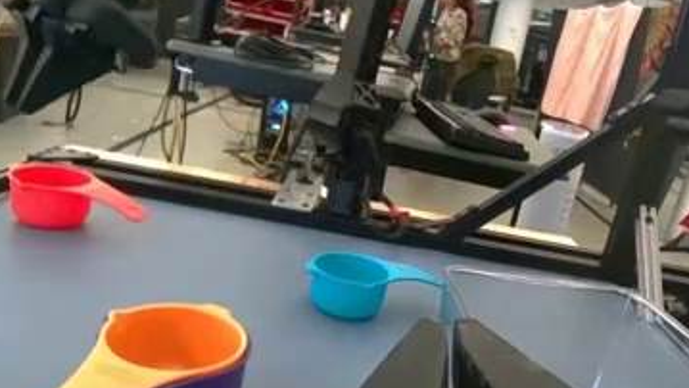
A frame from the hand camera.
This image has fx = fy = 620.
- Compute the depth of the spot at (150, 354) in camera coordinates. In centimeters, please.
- Approximately 37.9 cm.
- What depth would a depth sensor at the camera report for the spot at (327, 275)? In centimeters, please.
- Estimated at 52.7 cm.
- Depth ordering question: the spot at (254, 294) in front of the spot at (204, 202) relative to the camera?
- yep
